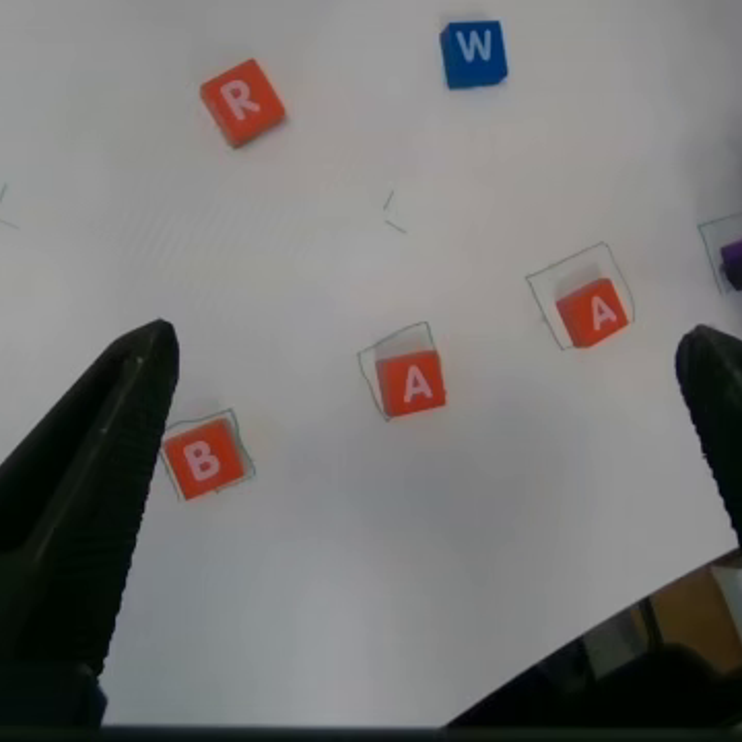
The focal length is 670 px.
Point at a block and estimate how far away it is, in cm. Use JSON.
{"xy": [240, 95], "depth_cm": 31.4}
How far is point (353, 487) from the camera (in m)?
0.349
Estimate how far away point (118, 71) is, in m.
0.315
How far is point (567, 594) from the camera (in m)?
0.384
